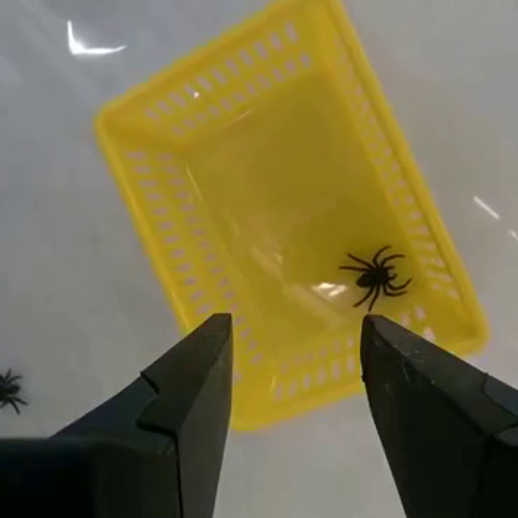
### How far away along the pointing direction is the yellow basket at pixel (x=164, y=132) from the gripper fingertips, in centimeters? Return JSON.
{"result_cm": 14.1}

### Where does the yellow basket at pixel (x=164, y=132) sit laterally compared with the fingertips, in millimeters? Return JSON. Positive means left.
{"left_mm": 59}

